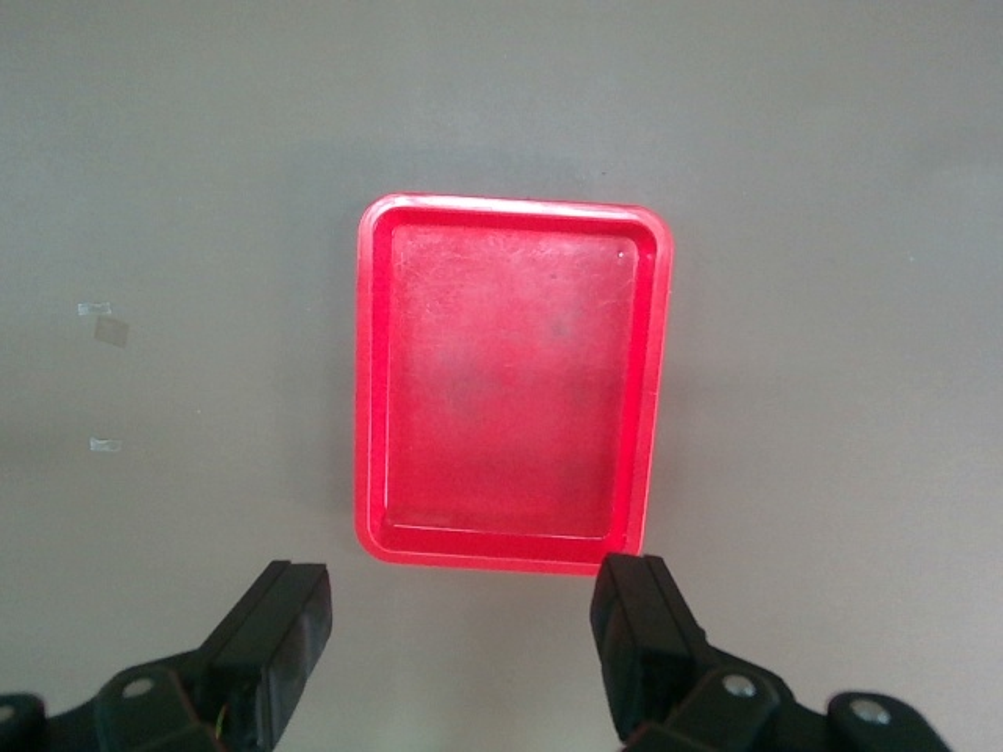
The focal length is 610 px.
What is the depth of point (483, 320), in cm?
54.7
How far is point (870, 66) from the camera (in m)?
0.50
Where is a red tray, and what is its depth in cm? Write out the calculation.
Position in the image: (513, 314)
Opposite edges: (497, 569), (517, 201)
Span in pixels = sqrt((517 - 497)^2 + (569 - 201)^2) = 369 px
Actual span: about 33.1 cm
Depth = focal length * actual span / span in pixels = 610 * 33.1 / 369 = 54.7 cm
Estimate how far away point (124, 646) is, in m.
0.62
